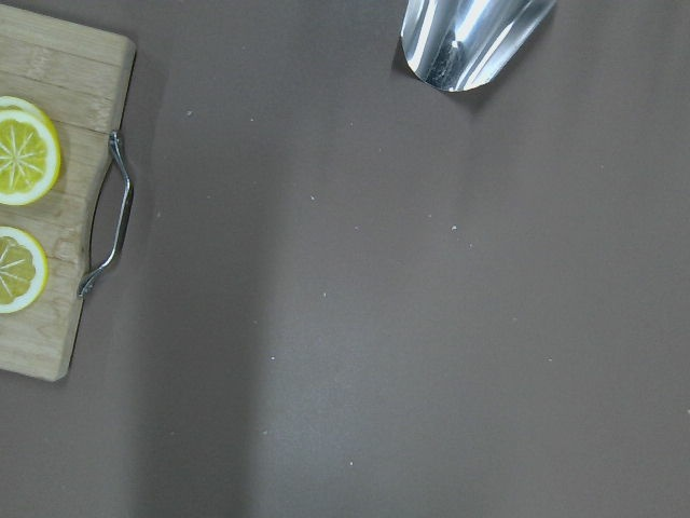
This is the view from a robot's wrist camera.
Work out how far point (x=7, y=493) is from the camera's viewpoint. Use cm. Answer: around 36.5cm
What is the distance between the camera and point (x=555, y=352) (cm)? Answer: around 36.3cm
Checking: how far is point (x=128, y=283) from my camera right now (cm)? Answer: around 35.4cm
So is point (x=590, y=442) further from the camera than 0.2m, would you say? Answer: yep
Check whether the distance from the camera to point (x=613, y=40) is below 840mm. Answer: yep
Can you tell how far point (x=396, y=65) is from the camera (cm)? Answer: around 34.4cm
